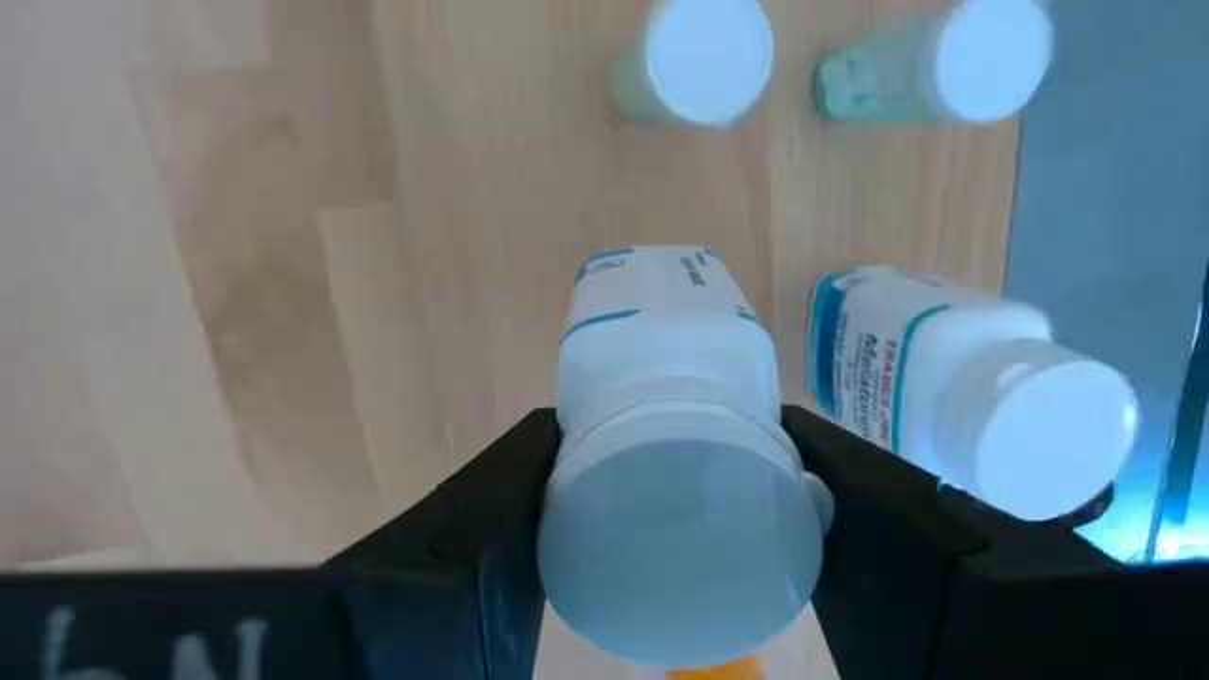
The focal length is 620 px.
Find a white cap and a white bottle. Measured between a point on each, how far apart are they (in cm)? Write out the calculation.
White cap: pixel (1039, 407), depth ≈ 13.2 cm
White bottle: pixel (947, 378), depth ≈ 14.4 cm
Difference in the image plane ≈ 1.4 cm
Depth difference = 14.4 - 13.2 = 1.2 cm
Total distance = √(difference in the image plane² + depth difference²) = √(1.4² + 1.2²) = 1.8 cm
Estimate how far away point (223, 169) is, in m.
0.213
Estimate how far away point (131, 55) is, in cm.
19.9
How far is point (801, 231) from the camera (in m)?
0.200
